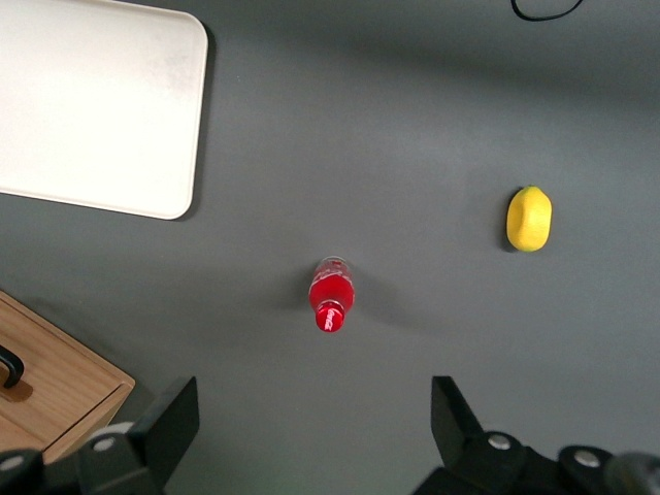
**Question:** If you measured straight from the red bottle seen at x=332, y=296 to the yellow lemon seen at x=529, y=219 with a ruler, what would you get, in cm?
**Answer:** 27.9 cm

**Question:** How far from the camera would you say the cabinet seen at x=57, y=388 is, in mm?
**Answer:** 501 mm

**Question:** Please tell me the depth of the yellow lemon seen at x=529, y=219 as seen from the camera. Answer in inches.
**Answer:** 19.7 in

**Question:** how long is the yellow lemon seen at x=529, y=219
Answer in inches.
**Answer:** 3.4 in

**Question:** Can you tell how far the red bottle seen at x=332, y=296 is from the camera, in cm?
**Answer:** 40.9 cm

